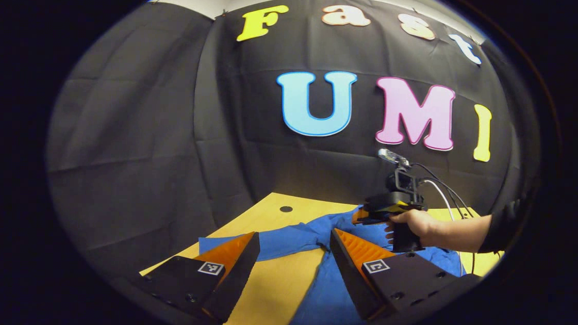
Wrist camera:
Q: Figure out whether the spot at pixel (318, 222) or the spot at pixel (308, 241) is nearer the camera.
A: spot at pixel (308, 241)
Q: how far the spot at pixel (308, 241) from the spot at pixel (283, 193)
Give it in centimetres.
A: 39.2
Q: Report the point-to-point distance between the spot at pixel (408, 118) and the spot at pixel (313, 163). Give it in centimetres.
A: 47.0
